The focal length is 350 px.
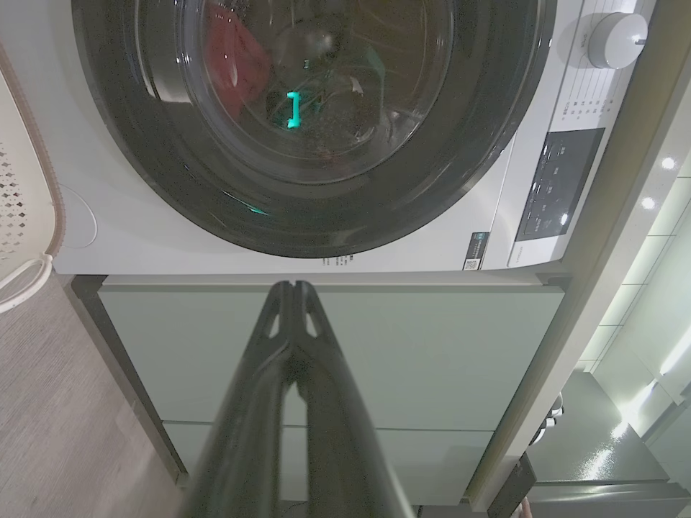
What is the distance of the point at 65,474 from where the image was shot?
60.3cm

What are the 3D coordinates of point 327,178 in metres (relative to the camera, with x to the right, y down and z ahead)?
(-0.025, -0.106, 0.459)

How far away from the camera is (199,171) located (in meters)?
0.417

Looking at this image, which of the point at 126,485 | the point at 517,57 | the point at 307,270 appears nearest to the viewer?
the point at 517,57

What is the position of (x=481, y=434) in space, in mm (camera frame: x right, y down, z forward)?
(298, 390, 827)

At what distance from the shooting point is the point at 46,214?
0.401m

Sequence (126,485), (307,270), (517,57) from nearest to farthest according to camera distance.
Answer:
(517,57) → (307,270) → (126,485)

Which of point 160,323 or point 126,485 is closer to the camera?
point 160,323

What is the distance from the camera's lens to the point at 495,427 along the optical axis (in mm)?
815

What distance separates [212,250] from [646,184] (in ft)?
1.897

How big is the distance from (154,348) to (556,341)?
73.3cm

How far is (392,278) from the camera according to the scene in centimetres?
55.9

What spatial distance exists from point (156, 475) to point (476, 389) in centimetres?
91.9

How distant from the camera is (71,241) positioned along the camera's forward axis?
1.652 feet

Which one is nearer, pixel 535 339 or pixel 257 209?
pixel 257 209

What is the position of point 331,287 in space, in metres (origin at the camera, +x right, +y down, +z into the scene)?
(-0.023, 0.044, 0.559)

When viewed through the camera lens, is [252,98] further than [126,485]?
No

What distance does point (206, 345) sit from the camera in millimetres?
643

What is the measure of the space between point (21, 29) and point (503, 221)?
64.6 cm

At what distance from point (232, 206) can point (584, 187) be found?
47.5 centimetres

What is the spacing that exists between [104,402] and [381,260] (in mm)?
695

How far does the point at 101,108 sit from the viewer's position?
0.366m

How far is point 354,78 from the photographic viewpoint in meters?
0.409
